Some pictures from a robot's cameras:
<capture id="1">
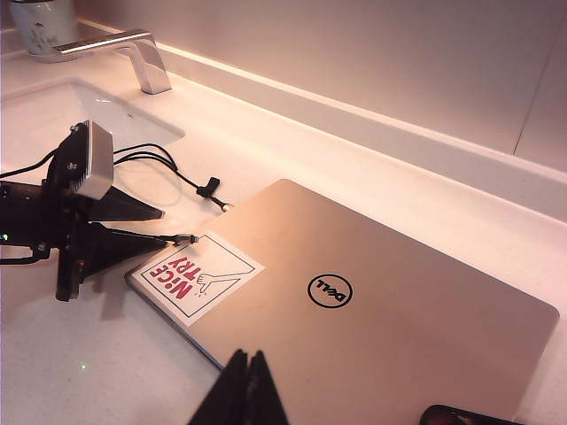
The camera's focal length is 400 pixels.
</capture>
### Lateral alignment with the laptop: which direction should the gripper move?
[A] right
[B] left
A

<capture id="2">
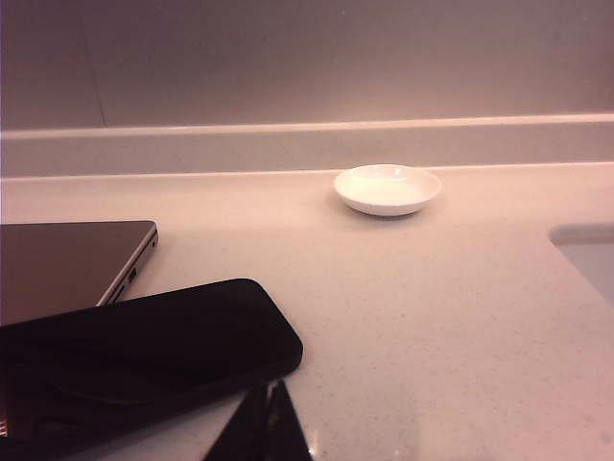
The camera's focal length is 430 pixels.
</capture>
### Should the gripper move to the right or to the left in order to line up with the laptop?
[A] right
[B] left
B

